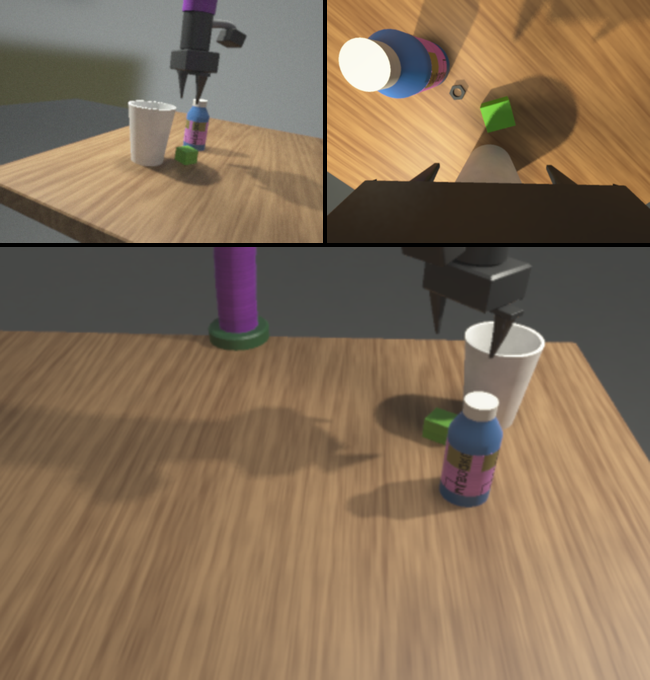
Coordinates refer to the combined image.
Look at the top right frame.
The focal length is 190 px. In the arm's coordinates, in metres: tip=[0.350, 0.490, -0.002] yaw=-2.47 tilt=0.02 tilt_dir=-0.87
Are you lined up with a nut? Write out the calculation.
Nut: at (453, 94)
Going straight down, the gripper lands at: (493, 123)
Error right in the image ≈ -0.047 m
Error up in the image ≈ 0.030 m
Image right, in the arm's axes = (cos(yaw), sin(yaw)) = (cos(-2.47), sin(-2.47)) = (-0.783, -0.622)
Image up, in the arm's axes = (-sin(yaw), cos(yaw)) = (0.622, -0.783)
Move = error right × image right + error up × image up = -0.047 × (-0.783, -0.622) + 0.030 × (0.622, -0.783) = (0.055, 0.006) m
Target = tip + move = (0.350, 0.490) + (0.055, 0.006) = (0.405, 0.496) m
Length of the move = √(0.055² + 0.006²) = 0.055 m
Lined up (within 0.02 m)? 0.055 ≥ 0.02, so no
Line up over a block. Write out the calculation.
Block: at (497, 114)
Going straight down, the gripper lands at: (493, 123)
Error right in the image ≈ 0.005 m
Error up in the image ≈ 0.011 m
Image right, in the arm's axes = (cos(yaw), sin(yaw)) = (cos(-2.47), sin(-2.47)) = (-0.783, -0.622)
Image up, in the arm's axes = (-sin(yaw), cos(yaw)) = (0.622, -0.783)
Move = error right × image right + error up × image up = 0.005 × (-0.783, -0.622) + 0.011 × (0.622, -0.783) = (0.003, -0.012) m
Target = tip + move = (0.350, 0.490) + (0.003, -0.012) = (0.353, 0.478) m
Length of the move = √(0.003² + (-0.012)²) = 0.012 m
Lined up before the move (within 0.02 m)? 0.012 < 0.02, so yes
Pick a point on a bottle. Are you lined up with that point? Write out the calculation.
Bottle: at (393, 63)
Going straight down, the gripper lands at: (493, 123)
Error right in the image ≈ -0.061 m
Error up in the image ≈ 0.063 m
Image right, in the arm's axes = (cos(yaw), sin(yaw)) = (cos(-2.47), sin(-2.47)) = (-0.783, -0.622)
Image up, in the arm's axes = (-sin(yaw), cos(yaw)) = (0.622, -0.783)
Move = error right × image right + error up × image up = -0.061 × (-0.783, -0.622) + 0.063 × (0.622, -0.783) = (0.087, -0.011) m
Target = tip + move = (0.350, 0.490) + (0.087, -0.011) = (0.437, 0.479) m
Length of the move = √(0.087² + (-0.011)²) = 0.088 m
Lined up (within 0.02 m)? 0.088 ≥ 0.02, so no
